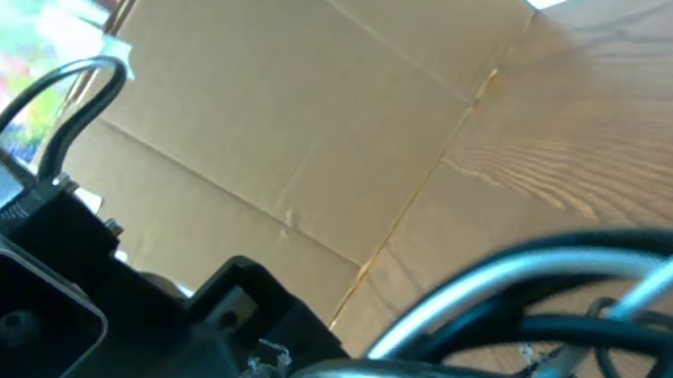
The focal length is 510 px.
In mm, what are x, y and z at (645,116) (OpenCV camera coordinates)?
(322, -76, 503)

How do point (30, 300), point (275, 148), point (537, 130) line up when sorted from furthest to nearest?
point (275, 148) > point (537, 130) > point (30, 300)

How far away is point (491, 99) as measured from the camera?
3.006ft

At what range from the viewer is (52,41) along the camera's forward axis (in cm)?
90.7

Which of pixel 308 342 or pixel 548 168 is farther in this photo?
pixel 548 168

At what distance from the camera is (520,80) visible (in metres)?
0.848

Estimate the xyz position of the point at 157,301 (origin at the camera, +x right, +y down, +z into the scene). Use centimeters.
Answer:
(-5.2, 3.4, 15.5)

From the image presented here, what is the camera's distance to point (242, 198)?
97.2cm

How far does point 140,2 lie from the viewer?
0.902 metres

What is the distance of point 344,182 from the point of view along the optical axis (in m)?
0.983

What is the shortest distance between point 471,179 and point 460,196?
0.033 metres

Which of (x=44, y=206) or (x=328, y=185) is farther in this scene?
(x=328, y=185)

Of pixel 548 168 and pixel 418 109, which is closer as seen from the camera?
pixel 548 168

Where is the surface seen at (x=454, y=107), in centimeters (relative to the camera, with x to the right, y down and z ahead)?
(22.9, -15.8, 97.9)

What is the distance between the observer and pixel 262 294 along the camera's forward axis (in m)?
0.168

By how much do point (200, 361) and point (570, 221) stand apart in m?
0.478

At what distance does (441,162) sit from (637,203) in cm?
53.3

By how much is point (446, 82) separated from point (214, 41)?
0.424 metres

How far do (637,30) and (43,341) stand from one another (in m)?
0.695

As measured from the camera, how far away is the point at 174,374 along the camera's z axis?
0.137 m

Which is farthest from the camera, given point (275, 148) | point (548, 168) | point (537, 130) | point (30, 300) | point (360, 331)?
point (275, 148)

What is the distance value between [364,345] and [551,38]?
23.45 inches

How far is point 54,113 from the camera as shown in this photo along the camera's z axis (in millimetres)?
931
